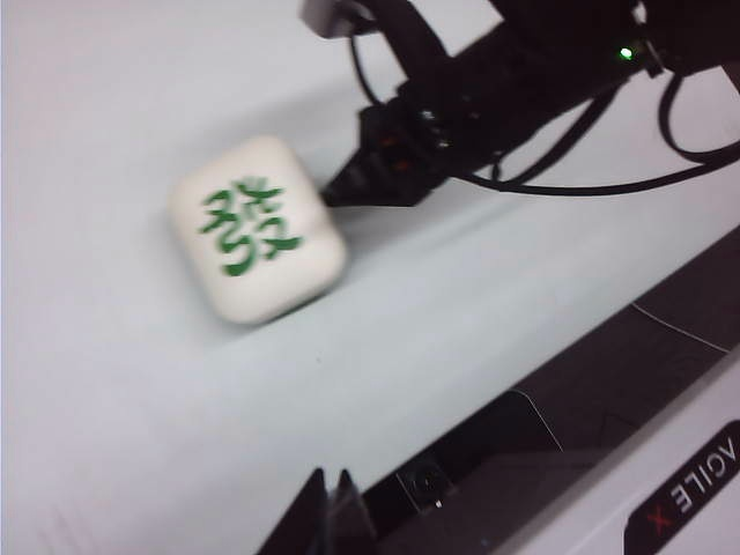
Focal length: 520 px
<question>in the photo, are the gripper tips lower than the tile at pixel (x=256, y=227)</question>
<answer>Yes</answer>
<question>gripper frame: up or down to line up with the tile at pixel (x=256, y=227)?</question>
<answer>Down</answer>
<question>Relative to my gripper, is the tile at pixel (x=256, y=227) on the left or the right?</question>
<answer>Left</answer>
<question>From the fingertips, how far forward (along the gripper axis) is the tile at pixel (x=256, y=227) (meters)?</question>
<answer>Around 0.219 m</answer>
